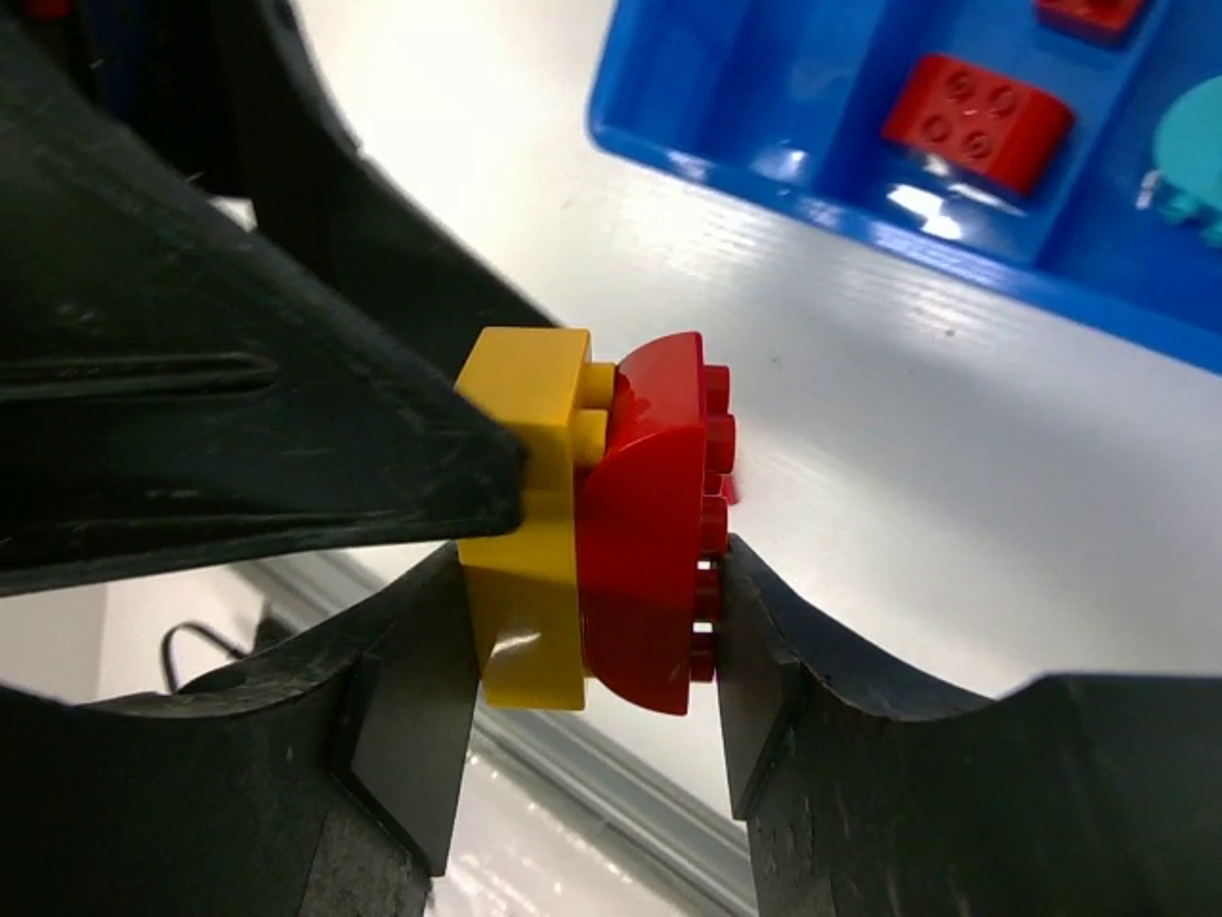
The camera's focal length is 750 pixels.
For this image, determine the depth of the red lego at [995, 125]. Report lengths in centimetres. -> ~26.5 cm
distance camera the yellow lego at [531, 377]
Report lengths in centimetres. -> ~11.7 cm
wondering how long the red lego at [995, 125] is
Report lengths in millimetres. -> ~58 mm
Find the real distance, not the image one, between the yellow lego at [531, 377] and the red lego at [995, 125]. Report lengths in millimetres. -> ~234 mm
